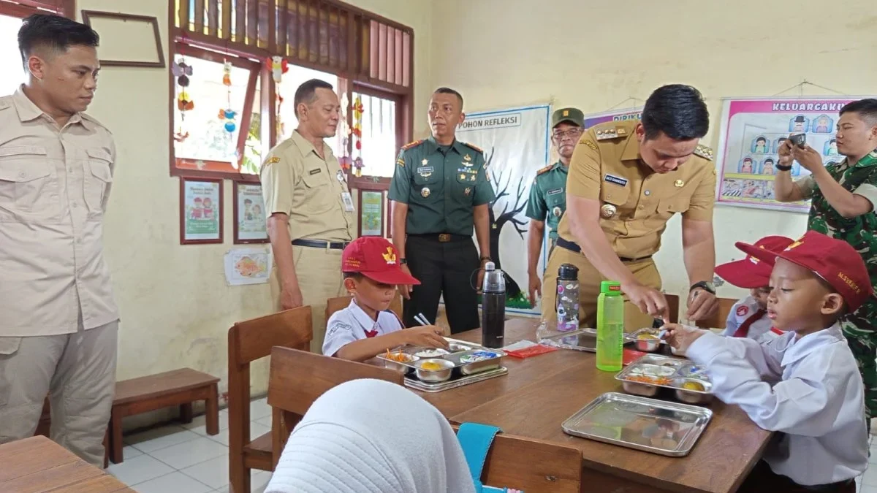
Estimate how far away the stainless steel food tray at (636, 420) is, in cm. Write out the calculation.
Edge pixels: (572, 414), (701, 435)
True span ≈ 23.0 cm
Apparent span = √((701 − 572)² + (435 − 414)²) = 131 px
Focal length ≈ 590 px
Distance = focal length × true span / apparent span = 590 × 23.0 / 131 = 103.6 cm
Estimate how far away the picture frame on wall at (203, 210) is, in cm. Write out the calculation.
Edge pixels: (201, 178), (201, 244)
True span ≈ 32.4 cm
Apparent span = 244 − 178 = 66 px
Distance = focal length × true span / apparent span = 590 × 32.4 / 66 = 289.6 cm
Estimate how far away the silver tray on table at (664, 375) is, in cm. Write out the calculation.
Edge pixels: (615, 376), (711, 392)
True span ≈ 20.5 cm
Apparent span = √((711 − 615)² + (392 − 376)²) = 97 px
Distance = focal length × true span / apparent span = 590 × 20.5 / 97 = 124.7 cm
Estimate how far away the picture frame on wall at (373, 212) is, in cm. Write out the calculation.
Edge pixels: (372, 190), (371, 235)
True span ≈ 29.4 cm
Apparent span = √((372 − 371)² + (235 − 190)²) = 45 px
Distance = focal length × true span / apparent span = 590 × 29.4 / 45 = 385.5 cm
